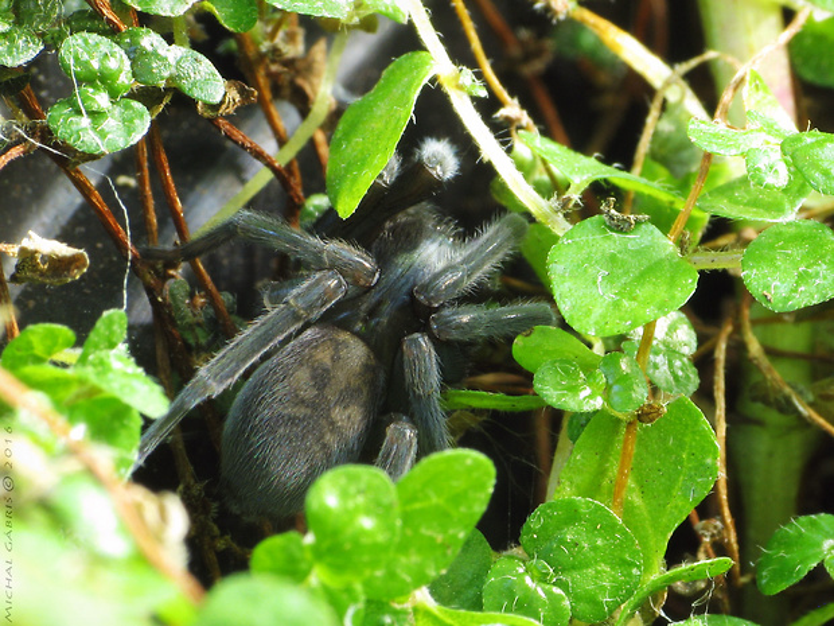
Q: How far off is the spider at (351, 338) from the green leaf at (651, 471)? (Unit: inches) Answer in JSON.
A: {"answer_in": 0.6}
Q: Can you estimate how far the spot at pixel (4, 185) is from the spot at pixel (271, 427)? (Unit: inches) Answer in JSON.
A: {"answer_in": 0.7}
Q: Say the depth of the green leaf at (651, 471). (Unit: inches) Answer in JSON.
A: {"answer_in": 2.0}
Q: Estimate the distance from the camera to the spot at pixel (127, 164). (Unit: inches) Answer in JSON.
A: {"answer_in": 2.3}
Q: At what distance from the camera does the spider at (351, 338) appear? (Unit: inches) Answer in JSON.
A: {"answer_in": 2.2}
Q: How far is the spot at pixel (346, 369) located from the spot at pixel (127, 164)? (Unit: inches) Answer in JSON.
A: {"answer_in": 0.6}
